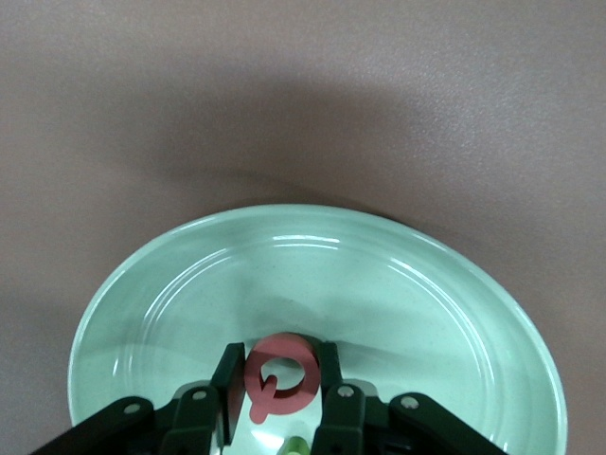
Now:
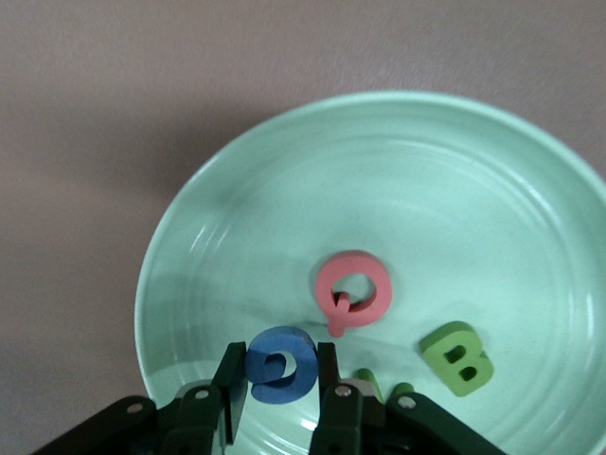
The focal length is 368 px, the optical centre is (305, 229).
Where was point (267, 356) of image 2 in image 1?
hidden
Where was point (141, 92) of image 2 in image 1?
[83, 164]
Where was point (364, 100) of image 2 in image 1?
[283, 210]
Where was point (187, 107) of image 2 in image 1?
[128, 182]
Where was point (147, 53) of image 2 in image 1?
[87, 128]
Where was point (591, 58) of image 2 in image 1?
[532, 166]
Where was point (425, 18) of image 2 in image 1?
[364, 114]
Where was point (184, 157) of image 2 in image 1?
[125, 229]
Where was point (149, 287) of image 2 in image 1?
[82, 358]
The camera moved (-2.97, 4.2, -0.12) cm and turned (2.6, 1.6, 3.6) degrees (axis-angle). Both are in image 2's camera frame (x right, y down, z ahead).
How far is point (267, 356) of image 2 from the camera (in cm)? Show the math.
Match in image 1: hidden, so can't triangulate
Depth by eye ~ 14.9 cm
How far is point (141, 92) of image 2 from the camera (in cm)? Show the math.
Match in image 1: (83, 164)
Lens distortion: small
With the camera's turn undone = (83, 164) rotated by (-2.6, -1.6, -3.6) degrees = (67, 195)
Shift in y = 195 - 92 = 103 px
Pixels from centre = 195 - 229 = -34 px
Depth = (focal length * move down - pixels from centre * move ahead) / shift = (368 * 4.2 - (-34) * (-0.12)) / 103 = (1545.6 - 4.08) / 103 = 1541.52 / 103 = 15.0 cm
